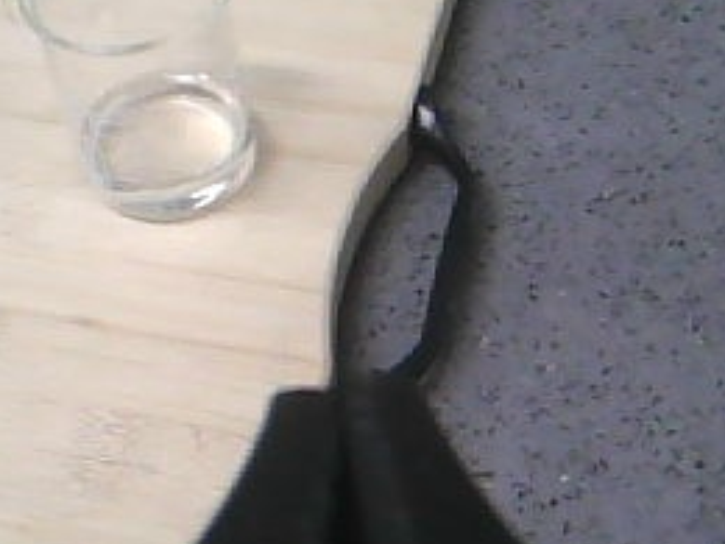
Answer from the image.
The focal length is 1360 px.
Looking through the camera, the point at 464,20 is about 40 centimeters away.
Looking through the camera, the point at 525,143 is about 37 centimeters away.
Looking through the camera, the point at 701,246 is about 34 centimeters away.
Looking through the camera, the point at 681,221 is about 35 centimeters away.
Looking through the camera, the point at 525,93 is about 38 centimeters away.
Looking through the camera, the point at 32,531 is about 29 centimeters away.
